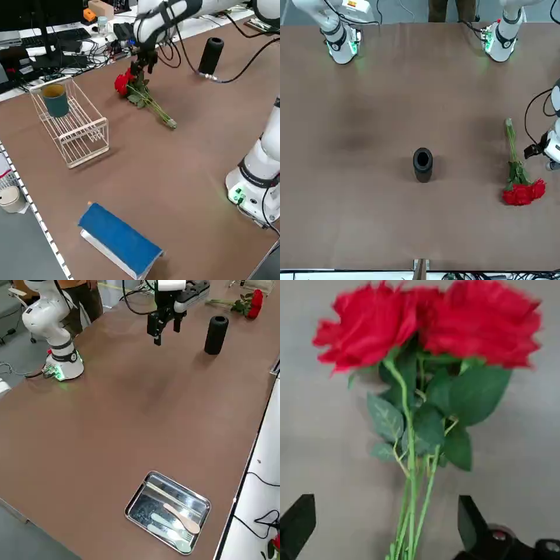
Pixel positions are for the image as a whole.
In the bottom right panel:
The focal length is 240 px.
How big is the gap between the gripper tips and the flowers located at (419, 328), in cm? No need to be exact. Reply in plain English.
The flowers located at (419, 328) is 13 centimetres away.
